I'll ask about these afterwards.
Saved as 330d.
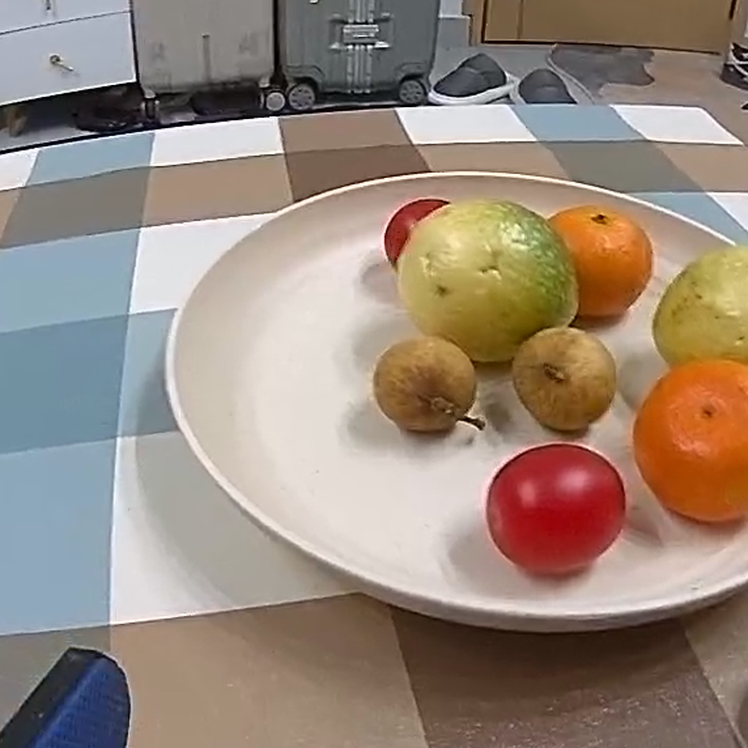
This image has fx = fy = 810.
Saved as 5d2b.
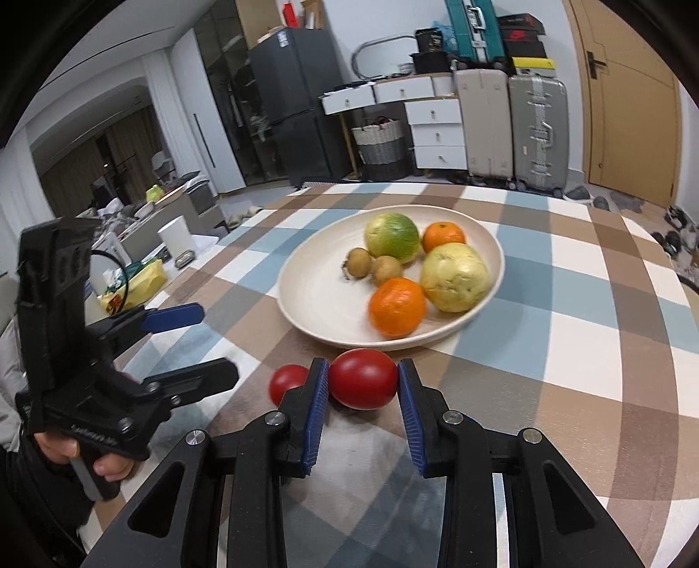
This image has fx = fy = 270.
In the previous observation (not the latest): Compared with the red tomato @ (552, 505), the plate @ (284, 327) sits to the left in the photo.
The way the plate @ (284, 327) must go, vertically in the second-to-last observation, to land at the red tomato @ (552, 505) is down.
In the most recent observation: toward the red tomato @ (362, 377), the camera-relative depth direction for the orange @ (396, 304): closer
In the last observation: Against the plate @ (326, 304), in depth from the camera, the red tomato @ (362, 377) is closer.
